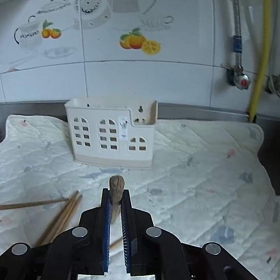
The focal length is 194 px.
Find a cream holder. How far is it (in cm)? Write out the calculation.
Location: (111, 133)
Opposite edges: (69, 131), (154, 134)
Size in pixels = √((154 - 69)² + (134 - 131)²) = 85 px
True size ≈ 18.8 cm
Distance = focal length × true size / size in pixels = 194 × 18.8 / 85 = 42.9 cm
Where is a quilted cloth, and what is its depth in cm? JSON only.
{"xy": [207, 184], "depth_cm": 37.0}
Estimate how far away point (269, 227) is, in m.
0.239
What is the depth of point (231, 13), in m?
0.311
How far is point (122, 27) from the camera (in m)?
0.408
